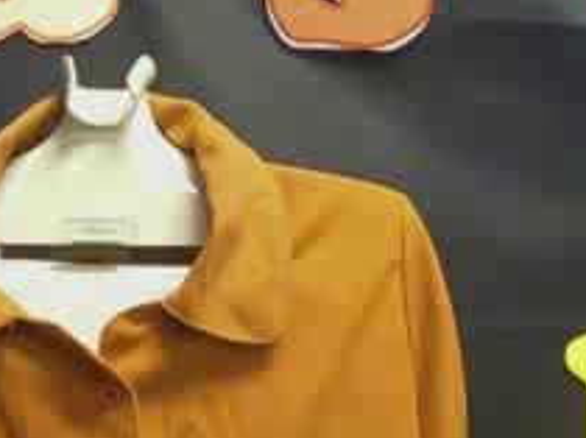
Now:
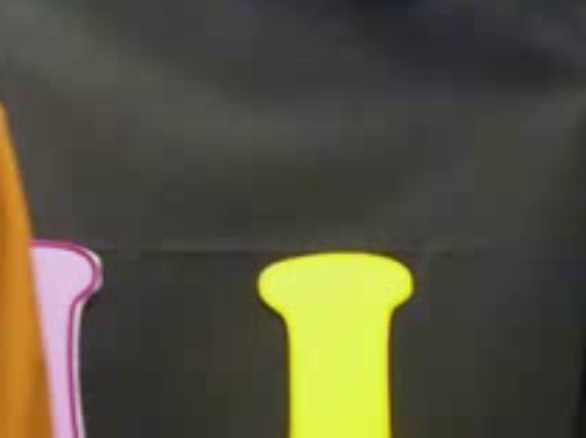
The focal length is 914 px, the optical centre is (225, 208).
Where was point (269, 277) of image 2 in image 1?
[574, 349]
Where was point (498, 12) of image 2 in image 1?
out of view
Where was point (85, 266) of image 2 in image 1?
hidden
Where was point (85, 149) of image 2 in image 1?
hidden
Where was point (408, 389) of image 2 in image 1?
out of view
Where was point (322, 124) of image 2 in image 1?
out of view
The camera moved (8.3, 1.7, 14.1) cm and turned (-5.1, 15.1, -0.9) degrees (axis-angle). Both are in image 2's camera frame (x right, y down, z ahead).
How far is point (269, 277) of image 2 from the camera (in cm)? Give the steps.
Match in image 1: (574, 349)
Lens distortion: too large to triangulate
Depth ≈ 90.5 cm
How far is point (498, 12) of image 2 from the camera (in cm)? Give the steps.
Match in image 1: out of view, so can't triangulate
Depth ≈ 101.7 cm
